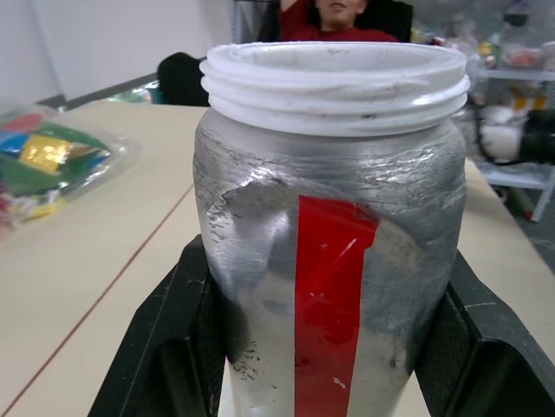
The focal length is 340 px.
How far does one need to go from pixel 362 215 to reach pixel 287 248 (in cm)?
1.3

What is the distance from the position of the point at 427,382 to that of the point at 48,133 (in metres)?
0.444

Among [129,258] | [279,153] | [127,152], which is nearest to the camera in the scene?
[279,153]

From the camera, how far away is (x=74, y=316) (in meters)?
0.242

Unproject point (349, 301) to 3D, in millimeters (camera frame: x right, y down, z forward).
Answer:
(12, 15, 58)

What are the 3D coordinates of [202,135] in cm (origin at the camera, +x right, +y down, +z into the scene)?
(-1.4, -1.4, 6.2)

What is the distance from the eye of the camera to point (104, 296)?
0.851 ft

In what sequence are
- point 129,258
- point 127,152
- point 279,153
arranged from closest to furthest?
point 279,153 < point 129,258 < point 127,152

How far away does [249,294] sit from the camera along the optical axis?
6.2 cm

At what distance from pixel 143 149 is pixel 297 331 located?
19.08 inches

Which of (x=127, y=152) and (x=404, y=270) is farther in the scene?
(x=127, y=152)

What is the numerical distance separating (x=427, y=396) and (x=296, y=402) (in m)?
0.027

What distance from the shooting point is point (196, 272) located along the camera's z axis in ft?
0.226

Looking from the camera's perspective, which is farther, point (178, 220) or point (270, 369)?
point (178, 220)

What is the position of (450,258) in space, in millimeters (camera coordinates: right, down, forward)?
(32, 9, 62)

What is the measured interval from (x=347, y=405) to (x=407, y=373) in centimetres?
1.5

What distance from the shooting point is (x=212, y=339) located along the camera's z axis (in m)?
0.069

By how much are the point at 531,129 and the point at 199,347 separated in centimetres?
41.0

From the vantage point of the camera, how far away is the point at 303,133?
53 millimetres

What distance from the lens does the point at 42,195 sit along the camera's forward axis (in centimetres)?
34.2

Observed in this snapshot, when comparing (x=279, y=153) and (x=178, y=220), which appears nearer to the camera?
(x=279, y=153)

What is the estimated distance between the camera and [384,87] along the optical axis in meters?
0.050

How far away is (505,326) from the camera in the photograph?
2.29 inches
